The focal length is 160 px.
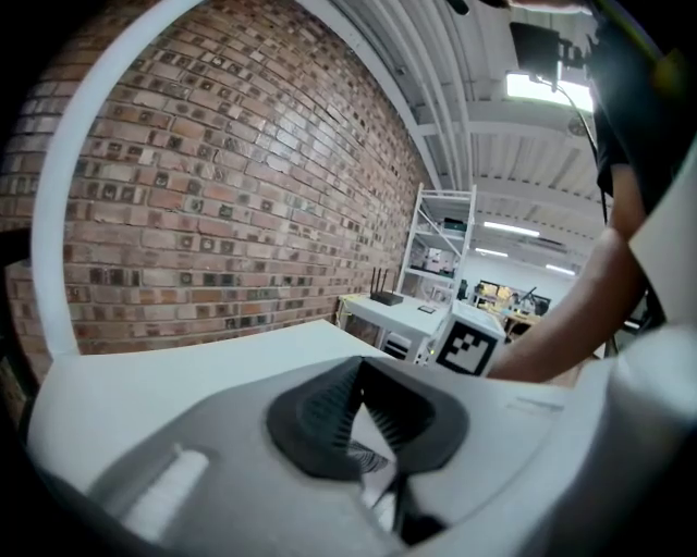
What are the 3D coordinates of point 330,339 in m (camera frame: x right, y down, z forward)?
(-0.068, 0.202, 0.501)

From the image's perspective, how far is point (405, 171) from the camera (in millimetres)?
1353

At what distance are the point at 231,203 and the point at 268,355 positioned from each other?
513 millimetres

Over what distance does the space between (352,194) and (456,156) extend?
172.7 cm

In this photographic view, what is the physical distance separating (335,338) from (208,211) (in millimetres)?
604

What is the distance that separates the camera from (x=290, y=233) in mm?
687

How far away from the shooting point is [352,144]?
803 mm

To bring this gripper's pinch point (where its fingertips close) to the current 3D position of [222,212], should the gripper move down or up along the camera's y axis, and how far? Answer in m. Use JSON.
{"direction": "up", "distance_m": 0.275}

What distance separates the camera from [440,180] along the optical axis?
242.7cm

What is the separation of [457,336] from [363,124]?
4.005 ft

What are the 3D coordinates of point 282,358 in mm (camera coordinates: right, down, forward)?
(-166, 197, 352)

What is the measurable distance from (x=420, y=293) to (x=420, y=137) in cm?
210.3

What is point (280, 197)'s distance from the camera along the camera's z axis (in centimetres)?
60.6

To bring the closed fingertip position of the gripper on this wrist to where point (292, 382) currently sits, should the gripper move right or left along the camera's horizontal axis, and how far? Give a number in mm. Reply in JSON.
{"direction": "left", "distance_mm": 38}

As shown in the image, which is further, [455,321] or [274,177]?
[274,177]

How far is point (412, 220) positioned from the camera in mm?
1705

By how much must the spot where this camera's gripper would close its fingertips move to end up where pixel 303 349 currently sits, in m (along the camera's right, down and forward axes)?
(-0.139, 0.145, 0.304)

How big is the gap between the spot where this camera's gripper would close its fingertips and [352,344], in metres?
0.423

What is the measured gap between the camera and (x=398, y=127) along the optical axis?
1.094 m

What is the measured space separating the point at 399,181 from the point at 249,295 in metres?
1.423

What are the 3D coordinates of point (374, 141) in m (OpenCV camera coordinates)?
(0.153, -0.926, 0.930)

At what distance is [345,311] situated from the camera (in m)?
1.003

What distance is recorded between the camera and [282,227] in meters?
0.653

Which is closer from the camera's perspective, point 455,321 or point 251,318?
point 455,321

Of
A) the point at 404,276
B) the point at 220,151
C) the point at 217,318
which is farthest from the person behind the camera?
the point at 404,276

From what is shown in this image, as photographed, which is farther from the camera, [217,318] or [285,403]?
[217,318]

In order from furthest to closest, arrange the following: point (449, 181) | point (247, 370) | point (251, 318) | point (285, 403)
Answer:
point (449, 181) > point (251, 318) > point (247, 370) > point (285, 403)
